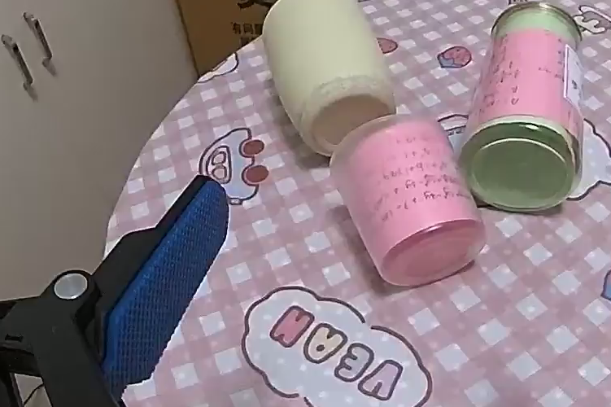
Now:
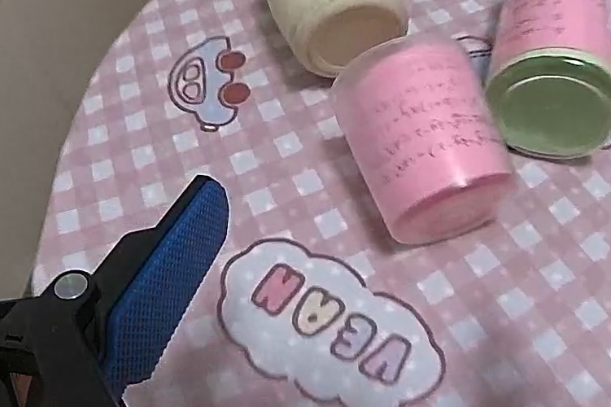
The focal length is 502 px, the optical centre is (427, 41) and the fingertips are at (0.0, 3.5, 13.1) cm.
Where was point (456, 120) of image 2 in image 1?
[426, 180]
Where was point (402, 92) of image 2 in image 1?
[384, 160]
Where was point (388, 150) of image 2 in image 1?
[374, 207]
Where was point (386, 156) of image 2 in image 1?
[372, 212]
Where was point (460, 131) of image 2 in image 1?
[430, 188]
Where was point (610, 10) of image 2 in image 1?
[566, 79]
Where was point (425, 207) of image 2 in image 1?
[403, 250]
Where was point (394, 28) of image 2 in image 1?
[381, 111]
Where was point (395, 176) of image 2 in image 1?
[380, 227]
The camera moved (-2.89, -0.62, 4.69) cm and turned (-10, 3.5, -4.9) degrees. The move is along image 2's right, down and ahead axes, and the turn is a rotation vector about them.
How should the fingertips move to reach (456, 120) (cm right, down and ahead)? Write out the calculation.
Match in image 1: (426, 180)
Lens distortion: small
Corrected for the turn = (426, 180) rotated by (10, -3.5, 4.9) degrees = (388, 88)
Parallax in x = 388 - 456 = -68 px
Pixels from centre = 388 - 427 = -39 px
Depth = (focal length * move right - pixels from centre * move ahead) / parallax = (502 * (-2.89) - (-39) * 4.69) / (-68) = (-1450.78 - (-182.91)) / (-68) = -1267.87 / (-68) = 18.6 cm
Right of the camera = (x - centre x) * depth / focal length = (456 - 427) * 18.6 / 502 = 1.1 cm
Down from the camera = (y - centre y) * depth / focal length = (120 - 41) * 18.6 / 502 = 2.9 cm
Offset = (right, down, depth) - fingertips = (1.1, 2.9, 18.6) - (0.0, 3.5, 13.1) = (1.1, -0.6, 5.5) cm
Would closing now pinch that exact spot? no
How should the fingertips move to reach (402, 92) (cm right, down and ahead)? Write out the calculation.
Match in image 1: (384, 160)
Lens distortion: small
Corrected for the turn = (384, 160) rotated by (10, -3.5, 4.9) degrees = (348, 66)
Parallax in x = 348 - 402 = -54 px
Pixels from centre = 348 - 427 = -79 px
Depth = (focal length * move right - pixels from centre * move ahead) / parallax = (502 * (-2.89) - (-79) * 4.69) / (-54) = (-1450.78 - (-370.51)) / (-54) = -1080.27 / (-54) = 20.0 cm
Right of the camera = (x - centre x) * depth / focal length = (402 - 427) * 20.0 / 502 = -1.0 cm
Down from the camera = (y - centre y) * depth / focal length = (92 - 41) * 20.0 / 502 = 2.0 cm
Offset = (right, down, depth) - fingertips = (-1.0, 2.0, 20.0) - (0.0, 3.5, 13.1) = (-1.0, -1.5, 6.9) cm
Would closing now pinch that exact spot? no
